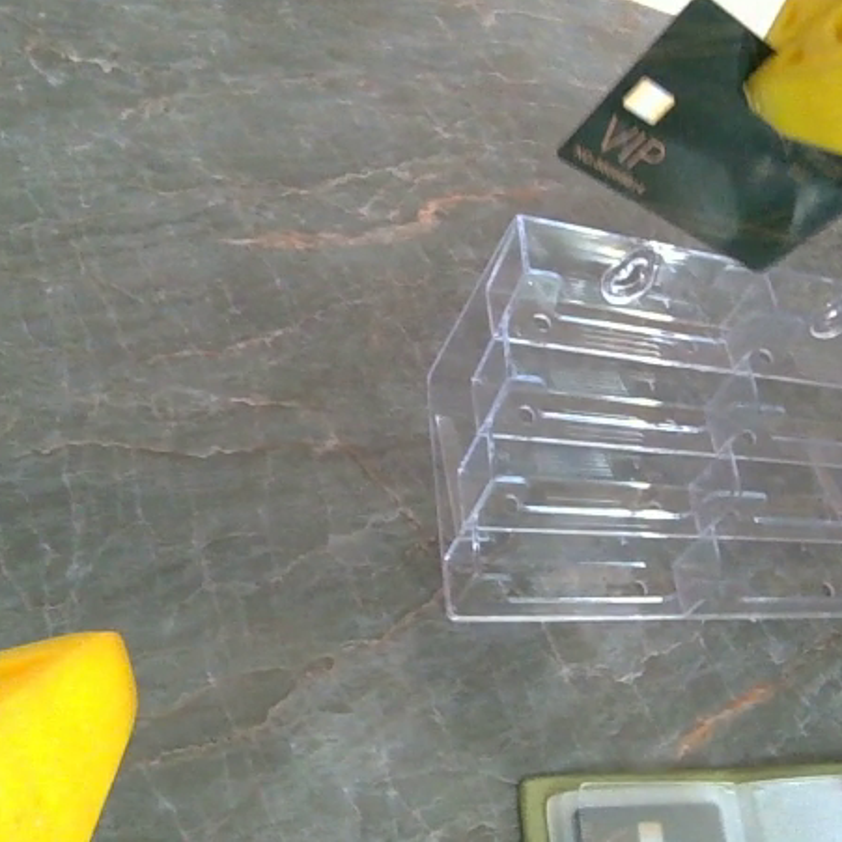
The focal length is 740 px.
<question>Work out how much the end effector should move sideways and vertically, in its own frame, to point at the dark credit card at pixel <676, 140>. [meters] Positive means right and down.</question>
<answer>[0.049, -0.048]</answer>
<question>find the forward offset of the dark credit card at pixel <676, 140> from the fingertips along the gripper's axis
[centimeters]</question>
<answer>13.5</answer>
